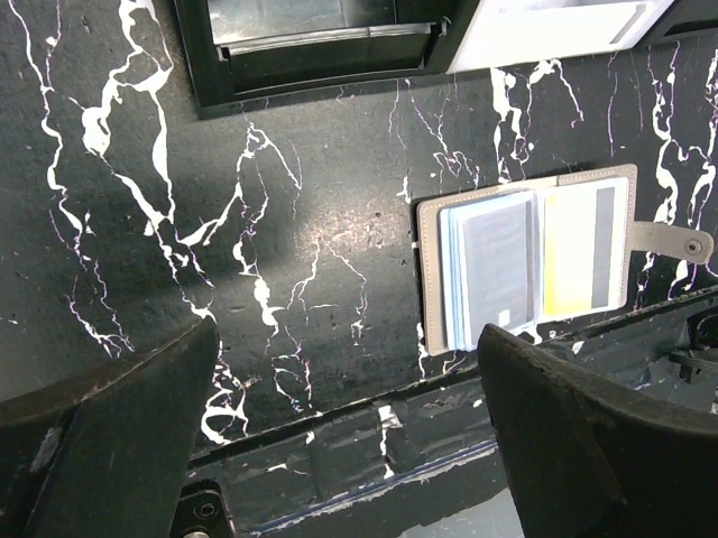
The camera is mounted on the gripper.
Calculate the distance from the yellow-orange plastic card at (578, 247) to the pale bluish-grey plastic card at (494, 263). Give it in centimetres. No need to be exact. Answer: 7
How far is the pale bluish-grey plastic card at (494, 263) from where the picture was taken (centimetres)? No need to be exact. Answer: 28
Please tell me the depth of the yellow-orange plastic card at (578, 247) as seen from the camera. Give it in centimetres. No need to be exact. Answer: 29
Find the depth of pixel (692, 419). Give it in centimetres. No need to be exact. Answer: 7
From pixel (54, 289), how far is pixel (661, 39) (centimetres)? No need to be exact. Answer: 36
